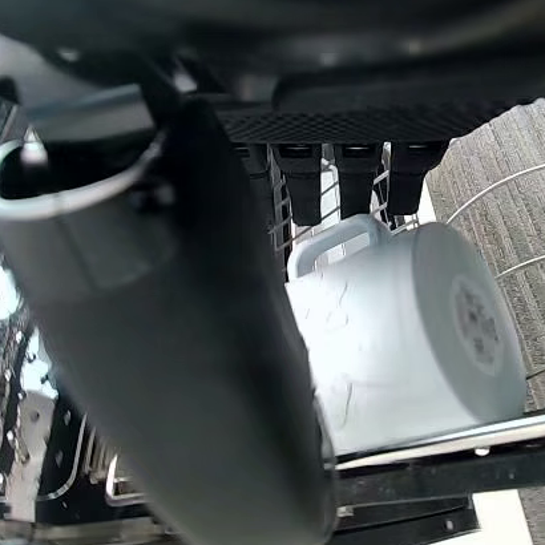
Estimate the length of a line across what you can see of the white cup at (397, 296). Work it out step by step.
Actual span ≈ 6.3 cm
Endpoints: (374, 219), (439, 435)
Apparent span = √((439 - 374)² + (435 - 219)²) = 226 px
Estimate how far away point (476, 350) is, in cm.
9.6
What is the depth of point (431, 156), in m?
0.12
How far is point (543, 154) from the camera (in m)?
0.67
